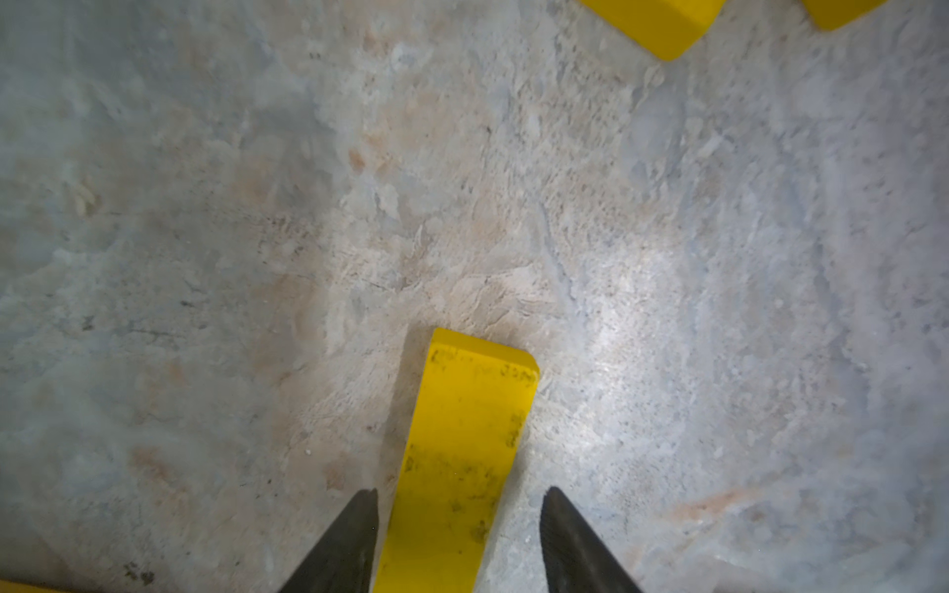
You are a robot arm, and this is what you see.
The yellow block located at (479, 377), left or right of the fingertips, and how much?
0.5 cm to the right.
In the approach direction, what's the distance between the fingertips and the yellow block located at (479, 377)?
~0.6 cm.
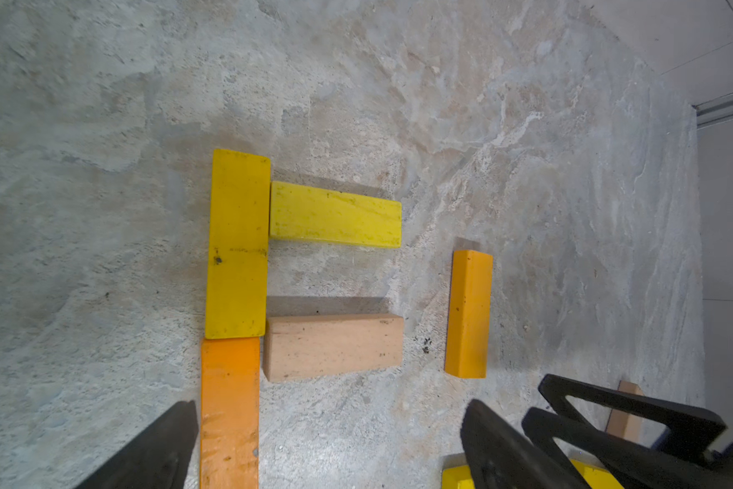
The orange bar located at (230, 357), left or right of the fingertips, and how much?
4.8 cm to the left.
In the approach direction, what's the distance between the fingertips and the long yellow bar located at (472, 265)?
~12.1 cm.
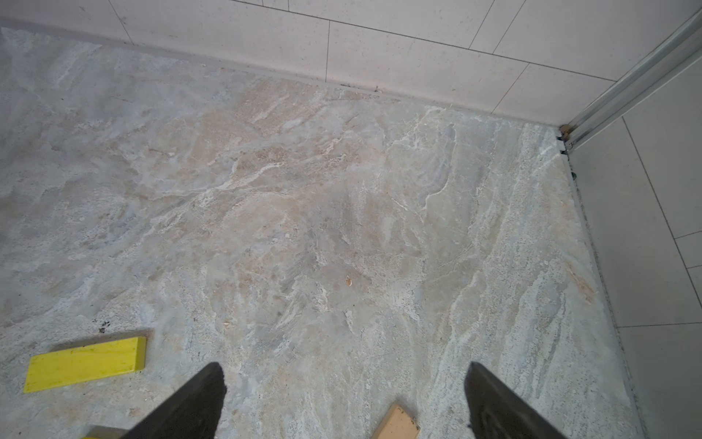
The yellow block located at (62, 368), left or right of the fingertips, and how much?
26.3 cm to the left.
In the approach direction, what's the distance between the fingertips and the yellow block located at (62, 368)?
~8.9 cm.
